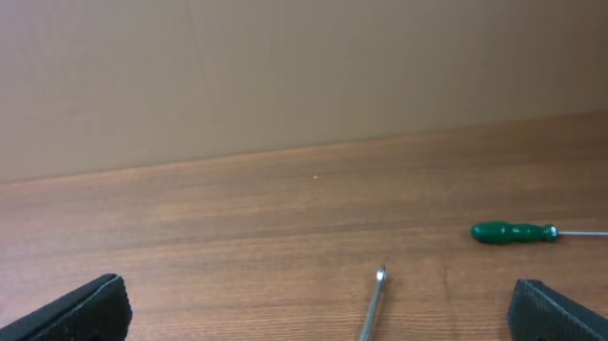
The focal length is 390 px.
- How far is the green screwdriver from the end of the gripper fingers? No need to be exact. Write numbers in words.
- three hundred twenty-four millimetres
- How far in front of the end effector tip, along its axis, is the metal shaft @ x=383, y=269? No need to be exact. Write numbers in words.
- two hundred fourteen millimetres
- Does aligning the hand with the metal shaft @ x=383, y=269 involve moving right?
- yes
